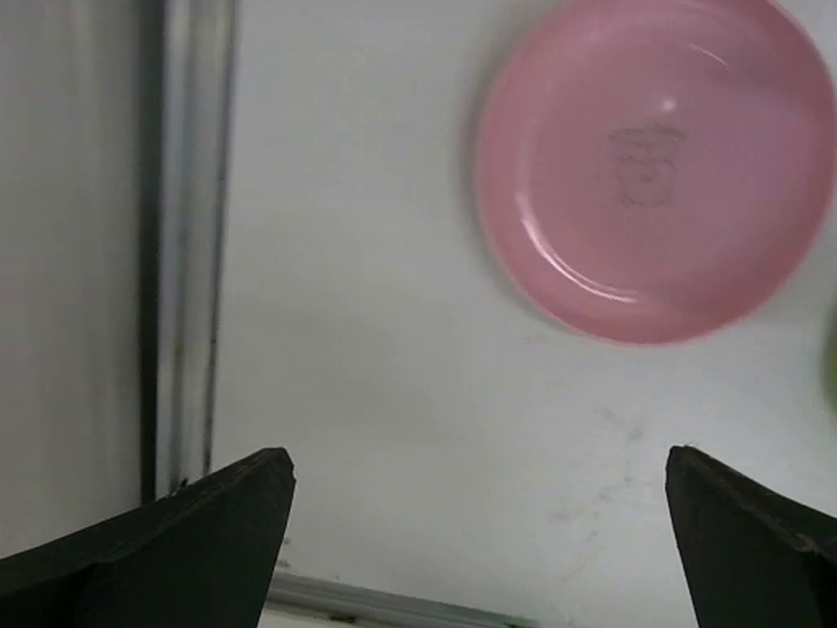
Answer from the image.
Which way should the pink plate at (662, 129) slide to reach the nearer side edge of the photo, right or left?
A) right B) left
A)
In a right-to-left scan of the image, is the pink plate at (662, 129) met before or after the midpoint?
A) after B) before
B)
